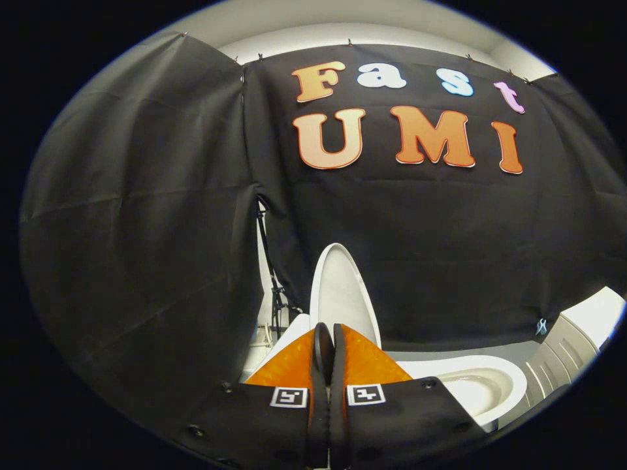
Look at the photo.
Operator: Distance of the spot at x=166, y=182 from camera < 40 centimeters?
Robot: no
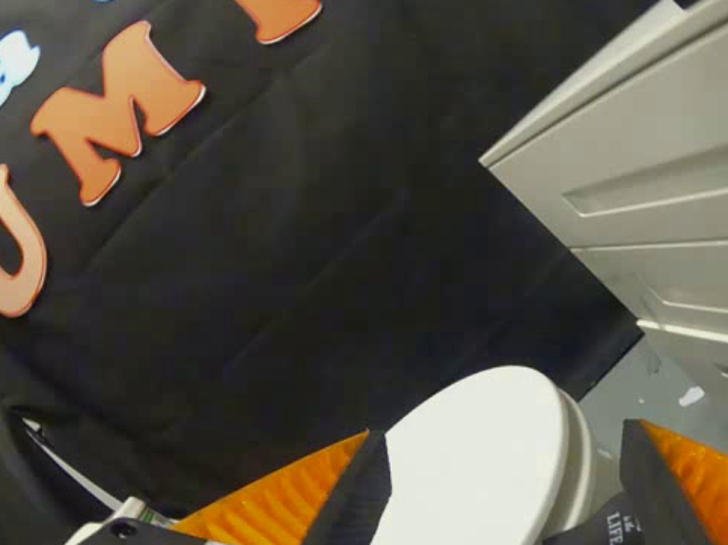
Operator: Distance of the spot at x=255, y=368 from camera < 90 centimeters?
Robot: yes
